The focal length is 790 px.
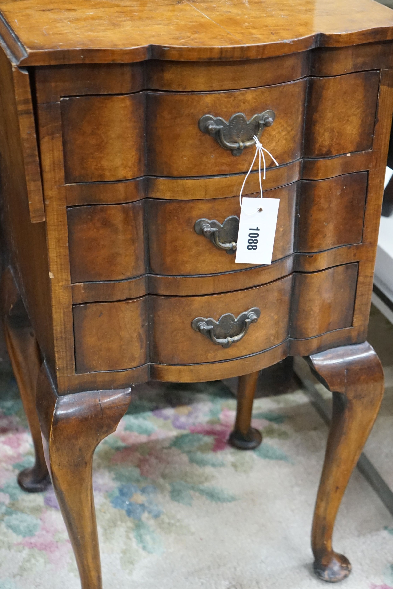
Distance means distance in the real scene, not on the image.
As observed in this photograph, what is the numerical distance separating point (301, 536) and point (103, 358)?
1.98 feet

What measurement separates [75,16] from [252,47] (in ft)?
0.73

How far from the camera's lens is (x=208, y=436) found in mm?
1603

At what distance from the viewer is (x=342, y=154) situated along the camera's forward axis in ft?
3.14

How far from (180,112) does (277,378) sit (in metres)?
0.95

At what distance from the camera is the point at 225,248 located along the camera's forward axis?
3.06 feet

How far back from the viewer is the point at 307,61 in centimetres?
90

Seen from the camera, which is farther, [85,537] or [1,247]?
[1,247]

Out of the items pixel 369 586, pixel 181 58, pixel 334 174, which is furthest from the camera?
pixel 369 586

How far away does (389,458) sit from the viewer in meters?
1.54

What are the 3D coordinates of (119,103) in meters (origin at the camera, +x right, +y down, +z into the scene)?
(-0.08, -0.20, 0.84)

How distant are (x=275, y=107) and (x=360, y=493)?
83cm

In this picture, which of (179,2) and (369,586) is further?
(369,586)

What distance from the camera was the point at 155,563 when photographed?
1317 millimetres

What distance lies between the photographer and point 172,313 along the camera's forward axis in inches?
38.1

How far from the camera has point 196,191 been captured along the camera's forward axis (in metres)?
0.90

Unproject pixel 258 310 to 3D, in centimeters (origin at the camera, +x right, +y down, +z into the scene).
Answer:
(8, 2, 100)

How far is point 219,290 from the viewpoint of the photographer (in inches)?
38.2

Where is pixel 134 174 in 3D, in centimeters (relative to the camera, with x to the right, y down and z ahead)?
(-7, -13, 88)

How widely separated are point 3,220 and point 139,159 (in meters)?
0.59

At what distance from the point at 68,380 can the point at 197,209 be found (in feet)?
0.88

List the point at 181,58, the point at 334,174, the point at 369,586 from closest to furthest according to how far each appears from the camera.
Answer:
the point at 181,58, the point at 334,174, the point at 369,586

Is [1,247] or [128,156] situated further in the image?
[1,247]
